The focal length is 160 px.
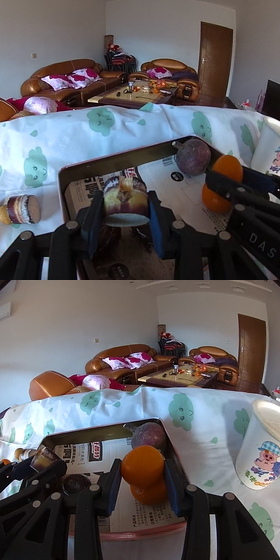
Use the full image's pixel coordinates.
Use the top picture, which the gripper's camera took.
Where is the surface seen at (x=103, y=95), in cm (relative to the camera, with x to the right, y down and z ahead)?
(-39.4, -50.5, 166.4)

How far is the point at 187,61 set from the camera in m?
3.65

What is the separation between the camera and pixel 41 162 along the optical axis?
7.70 inches

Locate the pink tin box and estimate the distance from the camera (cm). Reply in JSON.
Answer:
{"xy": [89, 164], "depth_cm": 16.7}

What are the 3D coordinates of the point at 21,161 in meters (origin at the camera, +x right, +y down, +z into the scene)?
(-0.183, 0.028, 0.189)

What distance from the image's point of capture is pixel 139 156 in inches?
7.93

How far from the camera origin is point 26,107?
1003mm

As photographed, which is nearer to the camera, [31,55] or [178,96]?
[31,55]

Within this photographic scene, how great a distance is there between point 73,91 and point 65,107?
73.9cm

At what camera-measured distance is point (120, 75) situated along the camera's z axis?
3243mm

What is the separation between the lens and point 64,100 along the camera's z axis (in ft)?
5.76

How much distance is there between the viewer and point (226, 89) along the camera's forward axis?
373.5 cm

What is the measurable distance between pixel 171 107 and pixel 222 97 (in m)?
4.43

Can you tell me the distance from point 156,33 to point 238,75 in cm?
231.9

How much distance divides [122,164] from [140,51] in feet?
14.38

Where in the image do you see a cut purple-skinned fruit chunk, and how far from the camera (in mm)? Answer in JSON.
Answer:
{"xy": [125, 201], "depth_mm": 91}

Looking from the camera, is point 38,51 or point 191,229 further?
point 38,51

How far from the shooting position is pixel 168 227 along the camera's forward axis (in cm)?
7.1

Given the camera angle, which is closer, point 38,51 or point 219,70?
point 38,51
